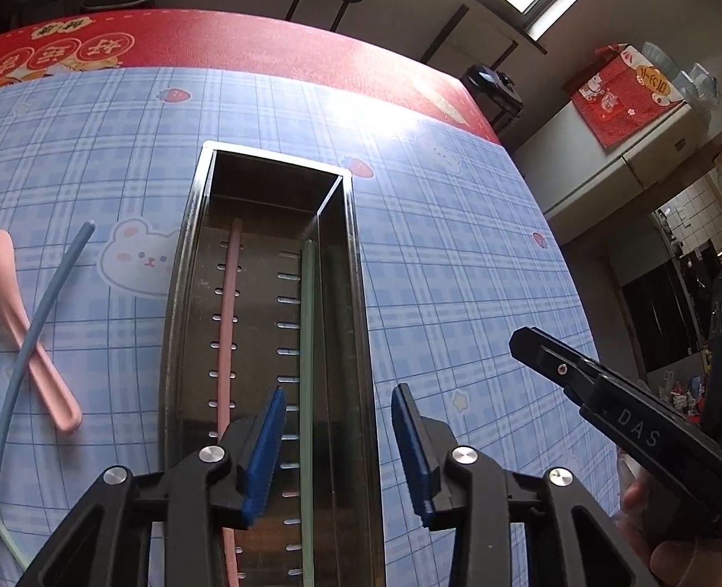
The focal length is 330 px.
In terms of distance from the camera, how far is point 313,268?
21.4 cm

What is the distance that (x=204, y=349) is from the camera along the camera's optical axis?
160mm

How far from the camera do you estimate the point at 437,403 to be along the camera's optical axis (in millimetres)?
217

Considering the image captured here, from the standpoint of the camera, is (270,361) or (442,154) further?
(442,154)

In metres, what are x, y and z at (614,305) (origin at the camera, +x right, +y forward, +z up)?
(2.108, 2.177, -0.076)

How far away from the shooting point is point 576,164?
4.304ft

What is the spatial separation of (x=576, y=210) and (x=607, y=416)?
1772 millimetres

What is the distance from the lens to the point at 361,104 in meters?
0.336

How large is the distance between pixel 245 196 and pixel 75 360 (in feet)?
0.482

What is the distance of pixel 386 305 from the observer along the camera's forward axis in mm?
230

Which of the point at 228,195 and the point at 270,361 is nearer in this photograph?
the point at 270,361

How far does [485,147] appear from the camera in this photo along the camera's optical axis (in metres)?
0.443

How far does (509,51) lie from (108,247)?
1.710 m

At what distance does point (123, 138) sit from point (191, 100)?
7.5cm

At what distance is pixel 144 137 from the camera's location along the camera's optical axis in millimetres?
194

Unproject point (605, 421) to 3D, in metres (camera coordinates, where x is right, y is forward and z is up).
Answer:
(0.092, 0.092, -0.046)

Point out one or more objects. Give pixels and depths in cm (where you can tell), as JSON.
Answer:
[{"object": "long steel utensil box", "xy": [187, 293], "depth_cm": 13.5}, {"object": "pink spoon", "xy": [14, 304]}, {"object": "green chopstick", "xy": [307, 380], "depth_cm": 18.1}, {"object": "pink chopstick", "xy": [229, 325], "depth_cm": 17.1}, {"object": "blue chopstick", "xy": [36, 336]}]

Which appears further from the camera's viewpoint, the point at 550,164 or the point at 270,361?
the point at 550,164
